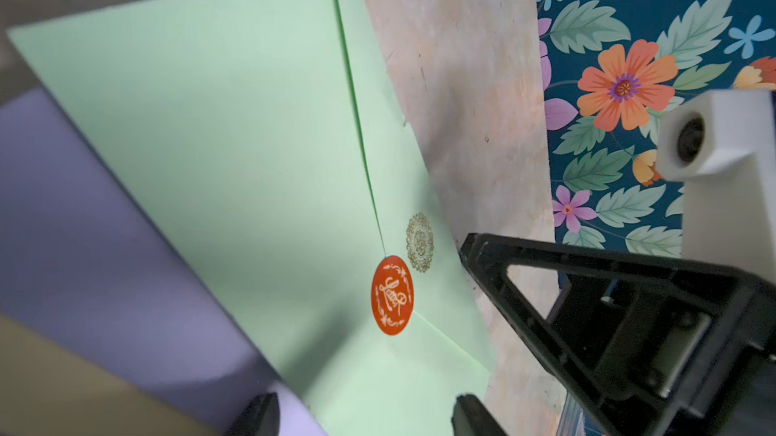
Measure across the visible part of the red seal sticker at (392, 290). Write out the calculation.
Actual size ~ 3.4 cm
Edge pixels: (392, 256), (392, 335)
Size in the image = 335 - 256 = 79 px
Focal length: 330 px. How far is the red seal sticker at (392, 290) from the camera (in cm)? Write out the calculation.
Depth = focal length * actual size / size in the image = 330 * 3.4 / 79 = 14.2 cm
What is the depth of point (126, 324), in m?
0.08
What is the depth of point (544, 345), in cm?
14.1
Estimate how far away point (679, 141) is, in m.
0.13
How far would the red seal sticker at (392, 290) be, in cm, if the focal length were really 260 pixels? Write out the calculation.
Depth = focal length * actual size / size in the image = 260 * 3.4 / 79 = 11.2 cm
